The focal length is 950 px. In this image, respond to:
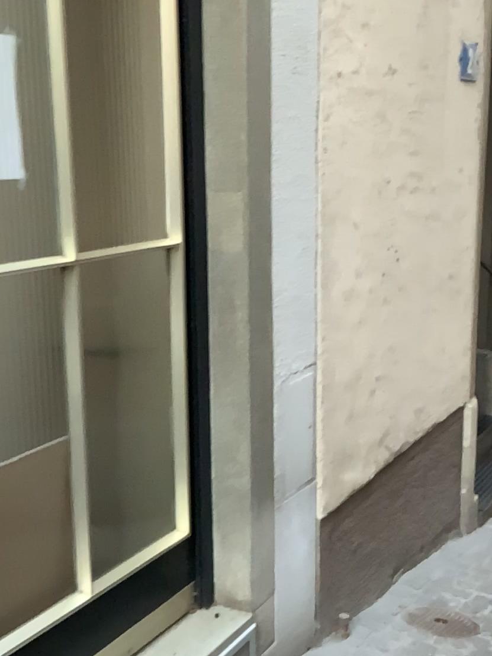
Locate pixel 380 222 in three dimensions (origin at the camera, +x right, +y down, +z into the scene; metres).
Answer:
(0.48, -0.37, 3.39)

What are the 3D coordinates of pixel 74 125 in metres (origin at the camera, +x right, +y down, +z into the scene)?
(-0.49, -0.58, 2.73)

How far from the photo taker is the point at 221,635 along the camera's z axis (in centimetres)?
275

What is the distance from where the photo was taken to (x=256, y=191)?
270cm

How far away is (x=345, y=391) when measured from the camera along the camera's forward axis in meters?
3.22

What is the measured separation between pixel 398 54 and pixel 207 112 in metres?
1.19

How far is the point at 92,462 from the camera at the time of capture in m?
2.78

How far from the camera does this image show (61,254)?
221cm

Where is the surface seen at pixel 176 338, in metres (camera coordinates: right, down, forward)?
(-0.20, 0.03, 2.69)

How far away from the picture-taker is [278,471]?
9.46ft

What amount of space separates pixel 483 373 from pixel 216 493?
7.43 feet

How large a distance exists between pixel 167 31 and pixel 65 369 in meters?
1.00

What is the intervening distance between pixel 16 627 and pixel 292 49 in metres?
1.70

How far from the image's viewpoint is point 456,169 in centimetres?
421

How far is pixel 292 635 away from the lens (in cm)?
309

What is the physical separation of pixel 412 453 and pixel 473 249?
1.12m

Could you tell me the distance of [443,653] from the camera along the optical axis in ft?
10.7
